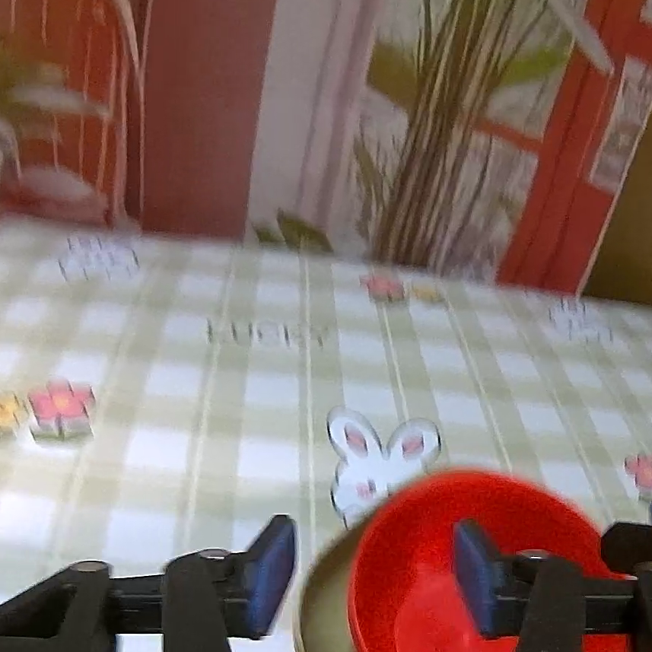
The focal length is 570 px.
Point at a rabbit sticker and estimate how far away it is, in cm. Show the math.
Pixel: (371, 469)
Edges: (337, 467), (431, 461)
Span in the image = √((431 − 337)² + (467 − 461)²) = 94 px
Real span ≈ 6.1 cm
Depth = focal length × real span ÷ span in the image = 570 × 6.1 ÷ 94 = 37.0 cm
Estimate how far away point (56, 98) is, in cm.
42.1
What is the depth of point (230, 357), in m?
0.40
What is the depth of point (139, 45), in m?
0.41
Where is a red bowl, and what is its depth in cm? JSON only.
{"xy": [409, 619], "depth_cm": 23.1}
